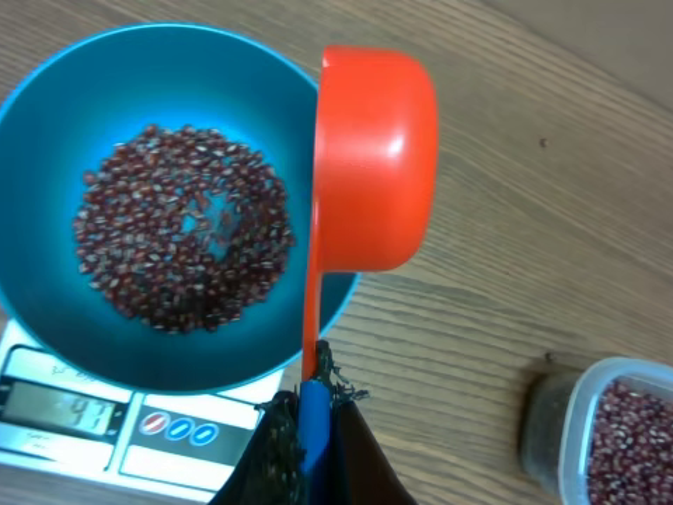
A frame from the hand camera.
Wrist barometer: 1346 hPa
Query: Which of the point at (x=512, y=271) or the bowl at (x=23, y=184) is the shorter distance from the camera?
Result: bowl at (x=23, y=184)
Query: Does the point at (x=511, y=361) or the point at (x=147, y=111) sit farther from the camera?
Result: point at (x=511, y=361)
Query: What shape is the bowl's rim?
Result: Round
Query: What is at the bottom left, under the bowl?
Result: It is a digital scale.
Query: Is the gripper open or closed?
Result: Closed on a handle
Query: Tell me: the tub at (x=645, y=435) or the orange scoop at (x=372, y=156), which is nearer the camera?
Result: orange scoop
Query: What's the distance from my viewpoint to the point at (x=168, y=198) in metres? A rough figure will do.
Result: 0.25
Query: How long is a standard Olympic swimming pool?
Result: An Olympic swimming pool is 50 metres long.
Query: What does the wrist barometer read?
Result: 1346 hPa
